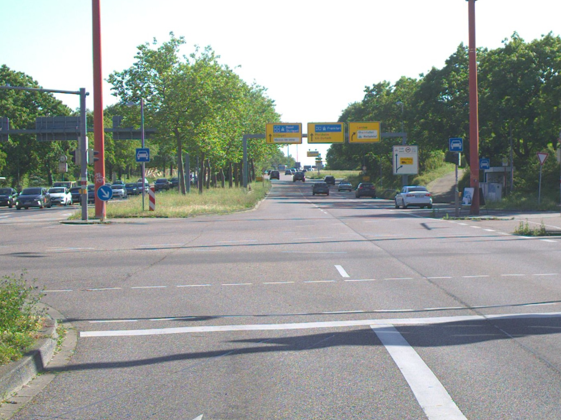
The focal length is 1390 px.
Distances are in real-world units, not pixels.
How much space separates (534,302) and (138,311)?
16.9 feet

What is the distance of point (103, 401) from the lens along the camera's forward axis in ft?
32.1

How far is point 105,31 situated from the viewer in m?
58.2

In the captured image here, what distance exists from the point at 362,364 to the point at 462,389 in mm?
1598

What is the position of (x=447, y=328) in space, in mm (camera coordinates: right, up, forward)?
(1774, -1251, 14771)

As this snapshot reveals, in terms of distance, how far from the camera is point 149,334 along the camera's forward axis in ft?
46.6

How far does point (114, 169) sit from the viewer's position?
5831 centimetres

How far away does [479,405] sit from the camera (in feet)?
31.9

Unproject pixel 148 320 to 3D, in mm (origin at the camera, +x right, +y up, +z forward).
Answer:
(-1476, -1229, 15621)

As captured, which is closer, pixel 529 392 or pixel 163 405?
pixel 163 405

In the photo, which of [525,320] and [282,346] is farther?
[525,320]

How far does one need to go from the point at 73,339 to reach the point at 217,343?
1392mm

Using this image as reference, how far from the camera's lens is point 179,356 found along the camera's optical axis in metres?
12.2

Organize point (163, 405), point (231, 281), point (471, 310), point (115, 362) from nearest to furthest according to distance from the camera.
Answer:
1. point (163, 405)
2. point (115, 362)
3. point (471, 310)
4. point (231, 281)

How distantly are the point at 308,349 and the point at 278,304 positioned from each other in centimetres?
513

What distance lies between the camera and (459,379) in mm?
10874

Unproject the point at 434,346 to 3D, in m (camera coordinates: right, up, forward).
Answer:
(1.44, -1.27, 13.04)

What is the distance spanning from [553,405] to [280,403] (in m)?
1.90

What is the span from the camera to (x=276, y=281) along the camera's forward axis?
2186 centimetres

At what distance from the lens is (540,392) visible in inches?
407

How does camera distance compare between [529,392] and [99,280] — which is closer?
[529,392]

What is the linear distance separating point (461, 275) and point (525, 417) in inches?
557

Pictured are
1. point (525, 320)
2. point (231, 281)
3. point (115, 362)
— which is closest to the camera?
point (115, 362)
